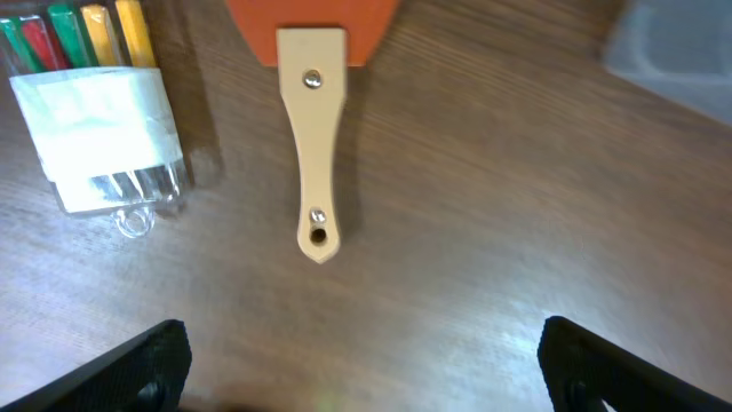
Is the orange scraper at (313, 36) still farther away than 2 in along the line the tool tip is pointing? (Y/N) Y
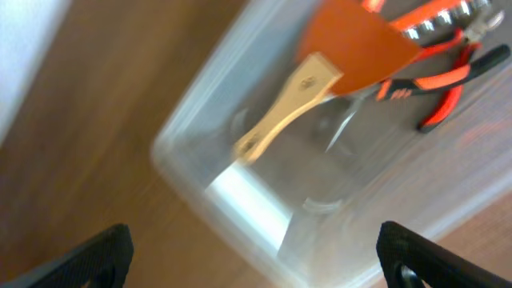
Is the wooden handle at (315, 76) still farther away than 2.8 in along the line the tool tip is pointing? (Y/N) Y
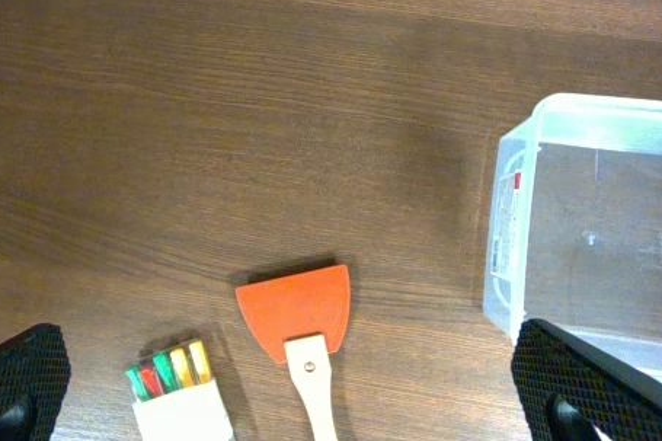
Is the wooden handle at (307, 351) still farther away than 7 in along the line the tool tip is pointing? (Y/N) Y
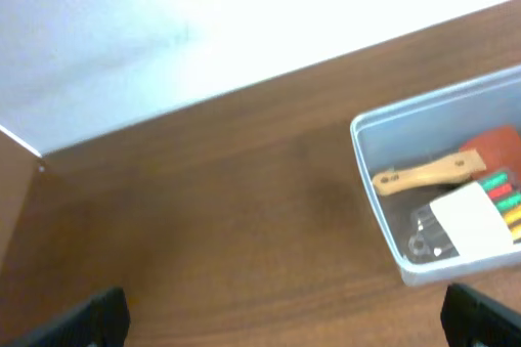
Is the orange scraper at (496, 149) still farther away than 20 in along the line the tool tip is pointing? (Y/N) N
